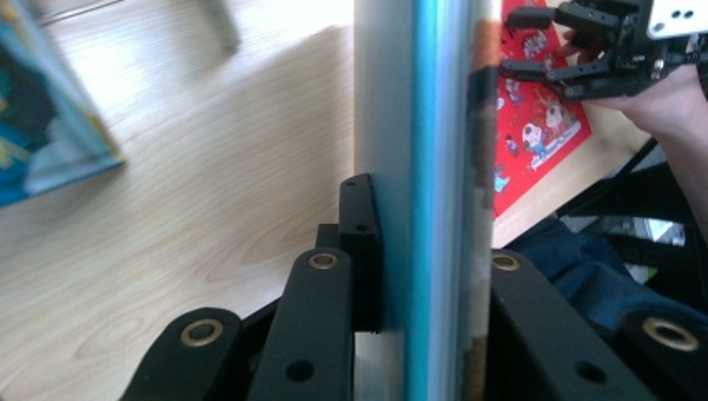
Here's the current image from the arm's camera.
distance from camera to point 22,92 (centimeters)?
18.7cm

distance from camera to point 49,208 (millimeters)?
239mm

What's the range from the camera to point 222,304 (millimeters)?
289mm

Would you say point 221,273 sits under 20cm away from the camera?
Nope

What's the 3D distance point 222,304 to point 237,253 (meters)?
0.043m

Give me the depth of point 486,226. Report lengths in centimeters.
5.5cm

